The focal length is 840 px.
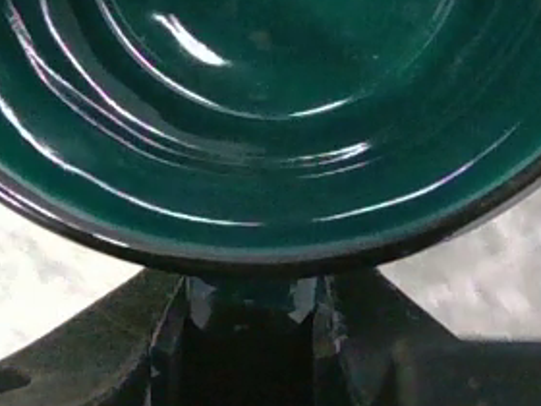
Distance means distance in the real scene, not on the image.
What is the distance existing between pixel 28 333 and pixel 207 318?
134mm

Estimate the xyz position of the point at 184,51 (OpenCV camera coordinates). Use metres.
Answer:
(-0.015, -0.027, 0.147)

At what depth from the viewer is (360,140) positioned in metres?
0.141

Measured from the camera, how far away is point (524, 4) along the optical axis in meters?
0.117

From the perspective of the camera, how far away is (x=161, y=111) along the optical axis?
0.141 meters

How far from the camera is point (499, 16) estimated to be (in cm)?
12.5

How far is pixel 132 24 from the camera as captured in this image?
0.145 metres

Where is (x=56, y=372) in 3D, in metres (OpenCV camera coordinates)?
(-0.020, 0.015, 0.080)

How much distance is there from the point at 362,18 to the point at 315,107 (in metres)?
0.018

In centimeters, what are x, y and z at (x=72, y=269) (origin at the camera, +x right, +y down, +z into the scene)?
(-4.9, 1.6, 21.5)

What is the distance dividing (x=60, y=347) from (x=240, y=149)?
0.061 m

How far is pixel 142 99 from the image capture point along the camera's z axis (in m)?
0.140

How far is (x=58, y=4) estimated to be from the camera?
0.133 metres

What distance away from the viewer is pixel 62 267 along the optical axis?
8.43 inches

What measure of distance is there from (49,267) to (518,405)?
0.625 feet

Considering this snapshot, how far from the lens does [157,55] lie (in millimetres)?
146

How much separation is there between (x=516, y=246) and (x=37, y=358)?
0.546 feet
